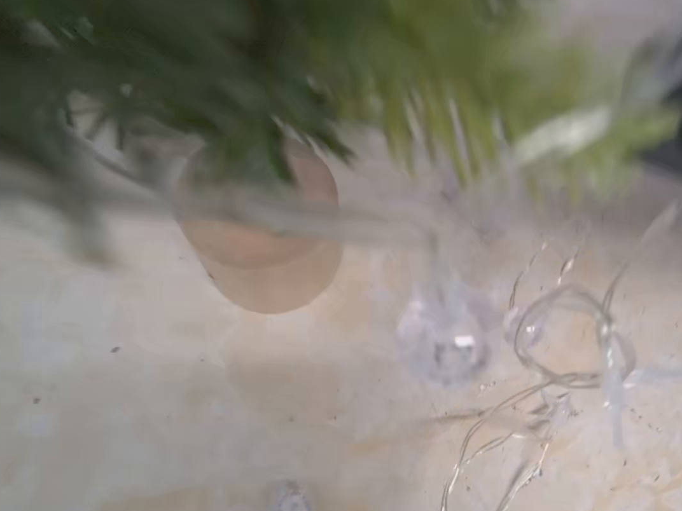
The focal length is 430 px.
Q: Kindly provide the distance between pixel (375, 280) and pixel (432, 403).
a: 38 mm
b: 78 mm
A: b
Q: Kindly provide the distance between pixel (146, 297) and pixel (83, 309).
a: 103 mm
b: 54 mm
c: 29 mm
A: c
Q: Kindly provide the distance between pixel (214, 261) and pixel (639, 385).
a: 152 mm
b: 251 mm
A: b
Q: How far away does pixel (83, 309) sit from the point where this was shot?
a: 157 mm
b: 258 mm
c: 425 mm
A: b
